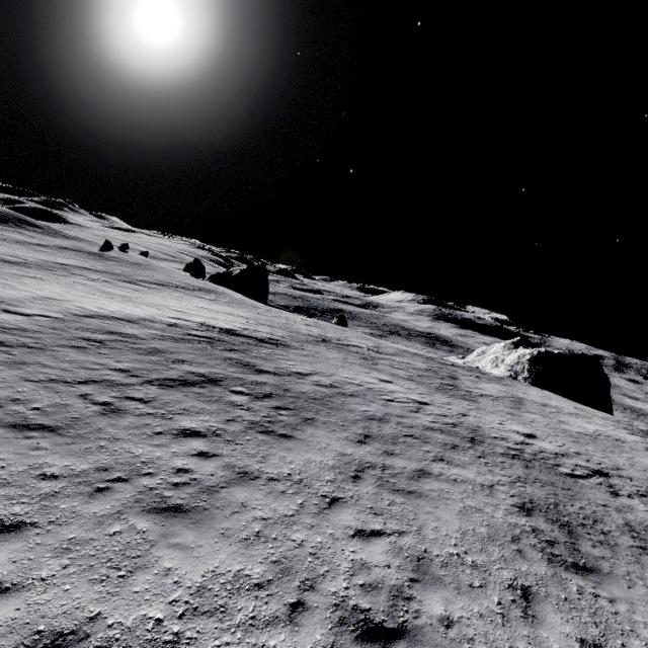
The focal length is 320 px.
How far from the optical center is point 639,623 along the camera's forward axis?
21.1ft

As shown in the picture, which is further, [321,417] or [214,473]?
[321,417]

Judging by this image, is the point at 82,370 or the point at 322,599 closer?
the point at 322,599

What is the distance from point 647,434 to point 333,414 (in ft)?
87.9

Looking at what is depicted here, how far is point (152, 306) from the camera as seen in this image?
23031mm

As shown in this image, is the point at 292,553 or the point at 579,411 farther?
the point at 579,411

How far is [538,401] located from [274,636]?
27838mm

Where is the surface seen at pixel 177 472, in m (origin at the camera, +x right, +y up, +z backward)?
(-3.22, -3.27, -7.14)

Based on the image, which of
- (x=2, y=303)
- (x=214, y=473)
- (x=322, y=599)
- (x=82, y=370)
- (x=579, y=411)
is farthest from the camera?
(x=579, y=411)

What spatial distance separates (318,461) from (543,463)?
34.7 feet

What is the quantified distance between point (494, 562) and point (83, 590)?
7.61 metres

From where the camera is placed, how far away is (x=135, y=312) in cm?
2000

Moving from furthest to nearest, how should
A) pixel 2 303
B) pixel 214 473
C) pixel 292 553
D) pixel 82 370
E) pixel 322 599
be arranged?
pixel 2 303 > pixel 82 370 > pixel 214 473 > pixel 292 553 > pixel 322 599

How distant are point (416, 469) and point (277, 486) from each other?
190 inches

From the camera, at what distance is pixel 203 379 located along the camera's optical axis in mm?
12625

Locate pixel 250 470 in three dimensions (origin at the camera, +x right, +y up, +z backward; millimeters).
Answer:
(-1789, -3565, -7895)

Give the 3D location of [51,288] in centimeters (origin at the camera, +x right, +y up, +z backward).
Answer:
(-1704, 224, -2023)

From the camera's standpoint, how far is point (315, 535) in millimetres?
6441

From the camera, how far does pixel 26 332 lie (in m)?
12.4

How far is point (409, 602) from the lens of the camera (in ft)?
18.1

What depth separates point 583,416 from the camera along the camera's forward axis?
80.9 feet

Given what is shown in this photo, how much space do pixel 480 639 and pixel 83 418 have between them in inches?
370

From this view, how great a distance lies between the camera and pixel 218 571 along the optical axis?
515 centimetres
